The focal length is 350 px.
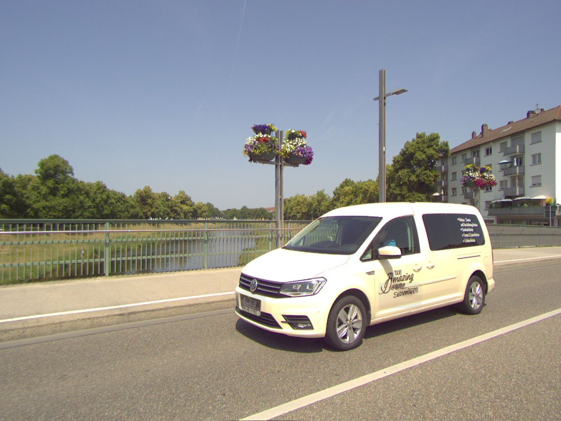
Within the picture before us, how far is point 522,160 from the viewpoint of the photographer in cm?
5034

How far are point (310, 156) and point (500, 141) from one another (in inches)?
2182

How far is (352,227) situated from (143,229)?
5101 mm

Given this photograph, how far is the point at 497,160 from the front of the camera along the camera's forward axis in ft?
176

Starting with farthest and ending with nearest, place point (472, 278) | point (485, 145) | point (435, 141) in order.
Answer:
point (435, 141)
point (485, 145)
point (472, 278)

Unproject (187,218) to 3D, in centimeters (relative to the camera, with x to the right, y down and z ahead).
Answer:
(-248, 20, 905)

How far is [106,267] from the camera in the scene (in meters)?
7.82

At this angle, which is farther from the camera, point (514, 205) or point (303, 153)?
point (514, 205)

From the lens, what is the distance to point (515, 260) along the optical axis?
43.2 ft

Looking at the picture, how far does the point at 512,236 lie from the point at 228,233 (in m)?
18.6

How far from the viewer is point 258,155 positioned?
1017cm

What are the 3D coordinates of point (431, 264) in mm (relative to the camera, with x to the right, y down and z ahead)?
(2187, 760, 5129)

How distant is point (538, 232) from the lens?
2294 cm

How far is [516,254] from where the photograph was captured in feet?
47.8

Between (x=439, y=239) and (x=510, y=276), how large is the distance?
582cm

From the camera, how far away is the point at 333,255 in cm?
457

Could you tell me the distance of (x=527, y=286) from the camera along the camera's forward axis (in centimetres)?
836

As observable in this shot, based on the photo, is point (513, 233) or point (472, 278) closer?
point (472, 278)

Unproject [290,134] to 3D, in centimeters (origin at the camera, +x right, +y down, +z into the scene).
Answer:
(29, -231, 1094)

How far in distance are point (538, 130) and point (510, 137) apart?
5.17 metres

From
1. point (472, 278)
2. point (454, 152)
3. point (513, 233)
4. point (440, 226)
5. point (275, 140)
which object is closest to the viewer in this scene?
point (440, 226)

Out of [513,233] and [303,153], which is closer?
[303,153]

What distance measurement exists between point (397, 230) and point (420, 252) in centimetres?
47
